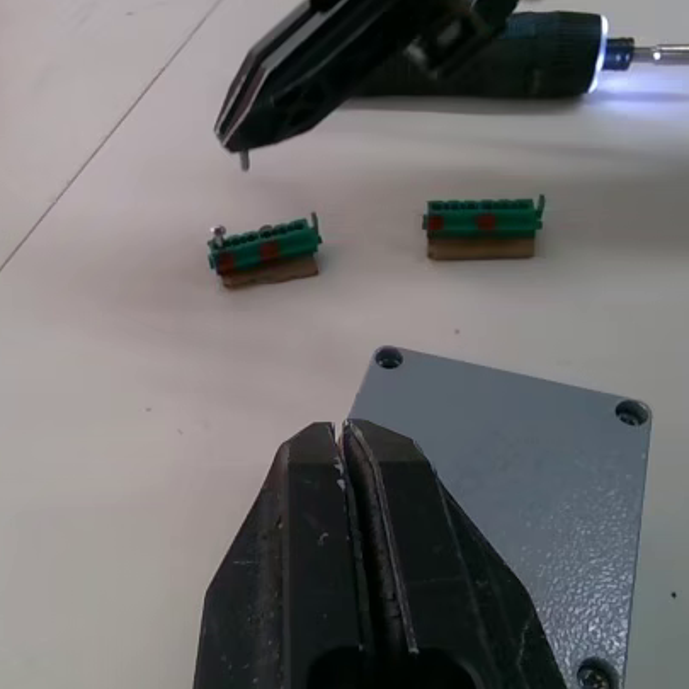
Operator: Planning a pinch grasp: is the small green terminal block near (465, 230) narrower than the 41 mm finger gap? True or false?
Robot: true
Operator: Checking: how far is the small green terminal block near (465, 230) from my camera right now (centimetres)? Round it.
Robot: 27 cm
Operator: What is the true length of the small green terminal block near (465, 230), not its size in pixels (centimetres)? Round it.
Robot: 5 cm
